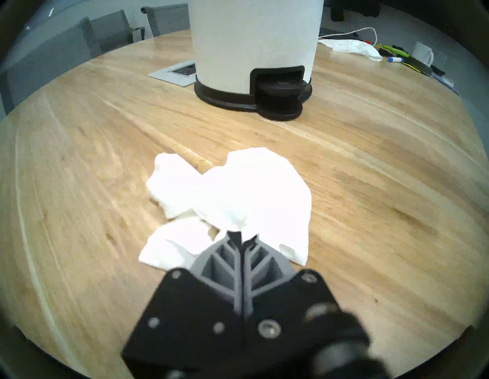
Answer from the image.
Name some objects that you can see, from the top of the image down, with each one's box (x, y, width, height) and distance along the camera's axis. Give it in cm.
- gray office chair: [141, 3, 49, 34]; 73.1 cm
- gray office chair: [90, 10, 55, 43]; 151.8 cm
- silver metal plate: [148, 60, 48, 27]; 32.6 cm

